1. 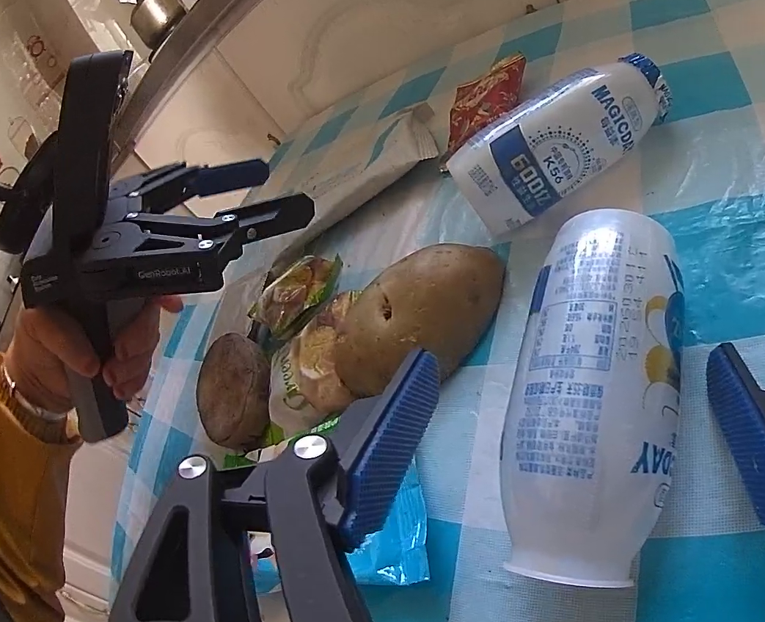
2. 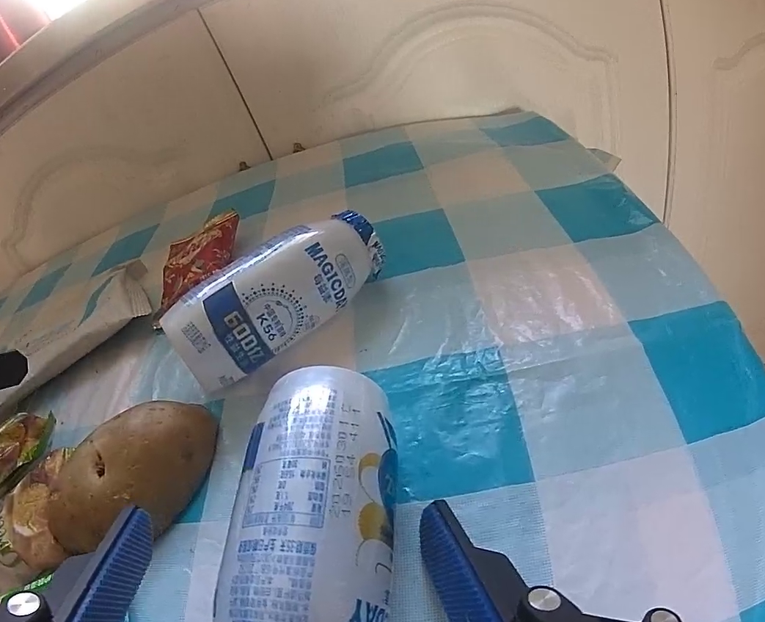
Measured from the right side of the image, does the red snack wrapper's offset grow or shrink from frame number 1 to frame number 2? grow
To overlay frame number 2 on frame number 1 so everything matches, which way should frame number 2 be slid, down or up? up
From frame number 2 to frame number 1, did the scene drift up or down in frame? up
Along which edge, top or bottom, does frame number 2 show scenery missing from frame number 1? top
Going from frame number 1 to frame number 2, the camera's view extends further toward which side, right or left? right
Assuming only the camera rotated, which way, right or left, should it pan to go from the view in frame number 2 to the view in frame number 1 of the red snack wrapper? left
